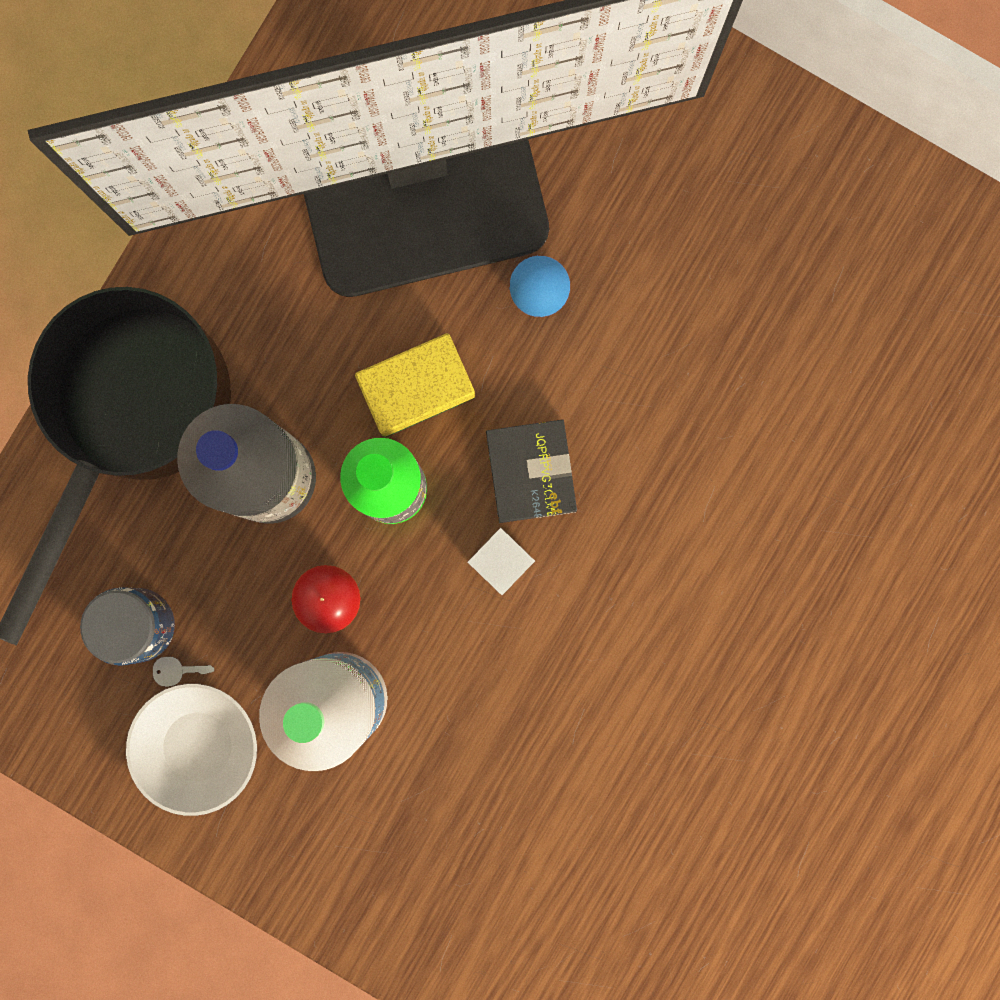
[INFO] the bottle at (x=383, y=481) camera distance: 1.43 metres.
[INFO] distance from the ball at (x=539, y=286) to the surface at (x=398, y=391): 0.16 metres.
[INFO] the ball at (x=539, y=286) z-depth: 1.60 metres.
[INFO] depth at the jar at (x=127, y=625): 1.54 metres.
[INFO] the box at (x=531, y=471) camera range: 1.62 metres.
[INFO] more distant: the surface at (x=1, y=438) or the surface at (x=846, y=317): The surface at (x=1, y=438).
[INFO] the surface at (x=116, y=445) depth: 1.64 metres.
